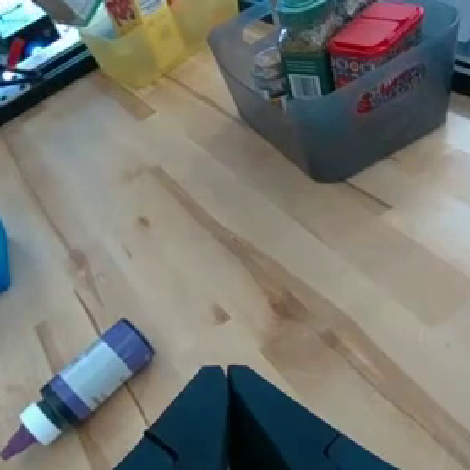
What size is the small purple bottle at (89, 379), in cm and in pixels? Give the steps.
Physical size: about 12.1 cm
Opposite edges: (3, 458), (141, 333)
Size in pixels = sqrt((141 - 3)^2 + (458 - 333)^2) = 186 px
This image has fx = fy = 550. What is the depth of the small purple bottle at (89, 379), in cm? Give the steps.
Distance from the camera = focal length * physical size / size in pixels = 550 * 12.1 / 186 = 35.8 cm
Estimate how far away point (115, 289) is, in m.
0.448
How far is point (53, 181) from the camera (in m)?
0.600
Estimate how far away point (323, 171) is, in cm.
43.3
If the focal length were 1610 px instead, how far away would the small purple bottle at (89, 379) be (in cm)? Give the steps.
Distance from the camera = focal length * physical size / size in pixels = 1610 * 12.1 / 186 = 104.7 cm
